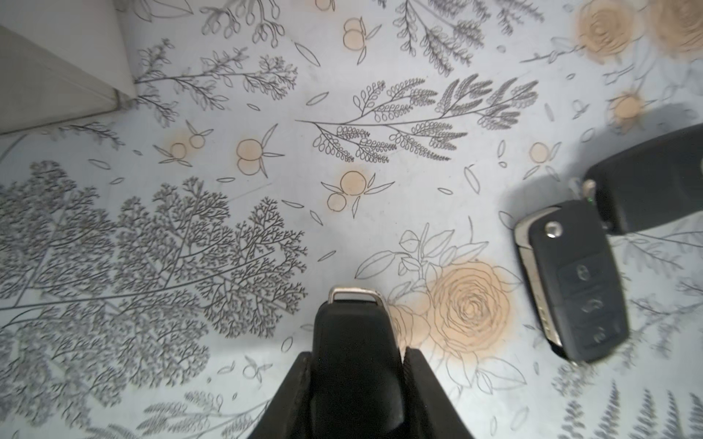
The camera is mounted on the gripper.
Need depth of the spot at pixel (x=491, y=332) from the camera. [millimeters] 118 mm
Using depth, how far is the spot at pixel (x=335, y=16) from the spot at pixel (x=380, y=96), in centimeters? 3.8 cm
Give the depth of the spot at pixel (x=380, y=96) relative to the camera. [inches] 4.4 in
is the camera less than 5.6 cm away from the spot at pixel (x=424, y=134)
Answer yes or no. no
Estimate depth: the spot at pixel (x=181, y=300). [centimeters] 11.0 cm
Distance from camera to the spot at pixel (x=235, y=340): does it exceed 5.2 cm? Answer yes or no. yes
